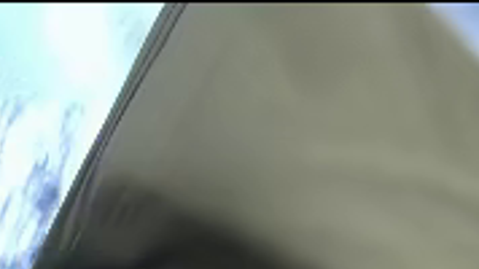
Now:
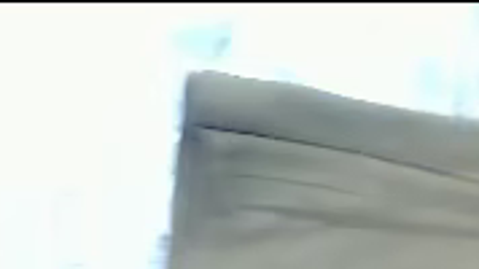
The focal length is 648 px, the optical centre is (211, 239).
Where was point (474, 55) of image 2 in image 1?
out of view
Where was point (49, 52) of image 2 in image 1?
out of view
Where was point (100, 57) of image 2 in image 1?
out of view
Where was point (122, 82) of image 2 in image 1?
out of view
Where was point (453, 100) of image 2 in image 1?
out of view
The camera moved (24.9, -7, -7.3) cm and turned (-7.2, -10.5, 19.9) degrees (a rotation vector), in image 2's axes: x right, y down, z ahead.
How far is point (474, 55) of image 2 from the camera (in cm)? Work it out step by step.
Match in image 1: out of view, so can't triangulate
Estimated depth: about 42.6 cm
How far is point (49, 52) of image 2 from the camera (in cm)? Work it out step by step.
Match in image 1: out of view, so can't triangulate
Estimated depth: about 33.4 cm
